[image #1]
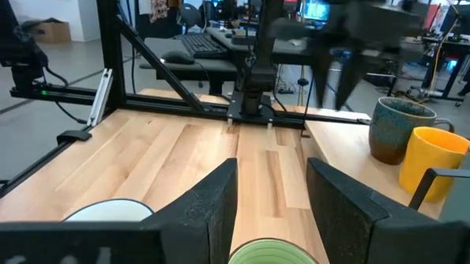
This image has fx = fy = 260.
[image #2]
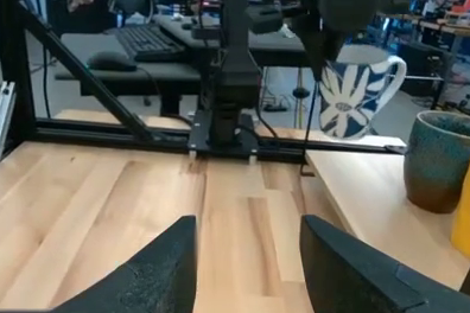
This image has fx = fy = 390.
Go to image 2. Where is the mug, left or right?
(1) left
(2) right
2

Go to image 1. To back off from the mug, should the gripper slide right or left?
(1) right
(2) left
2

